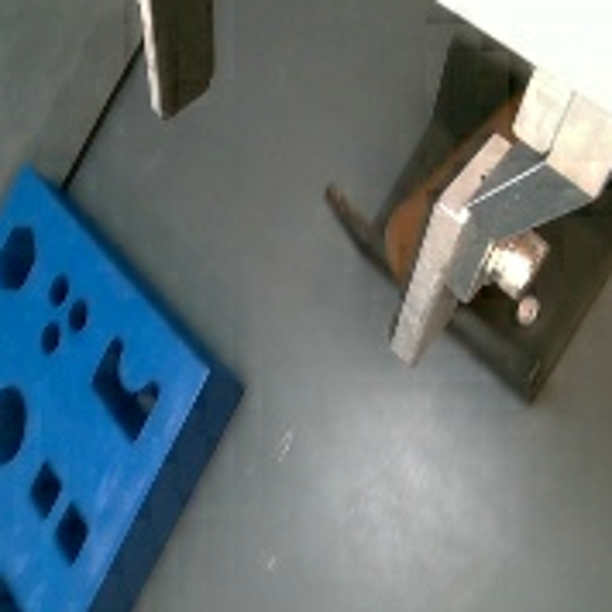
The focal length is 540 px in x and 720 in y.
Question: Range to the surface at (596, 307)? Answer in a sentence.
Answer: The range from the camera to the surface at (596, 307) is 30.1 centimeters.

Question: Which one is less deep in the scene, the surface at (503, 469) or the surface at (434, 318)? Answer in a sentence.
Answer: From the camera's viewpoint, the closer of the surface at (503, 469) and the surface at (434, 318) is the surface at (434, 318).

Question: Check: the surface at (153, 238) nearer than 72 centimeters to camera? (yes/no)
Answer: Yes

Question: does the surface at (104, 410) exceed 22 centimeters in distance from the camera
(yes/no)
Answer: Yes

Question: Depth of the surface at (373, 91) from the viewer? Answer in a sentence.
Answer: The range from the camera to the surface at (373, 91) is 37.2 centimeters.

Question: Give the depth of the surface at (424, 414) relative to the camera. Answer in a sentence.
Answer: The camera's distance to the surface at (424, 414) comes out to 32.1 centimeters.

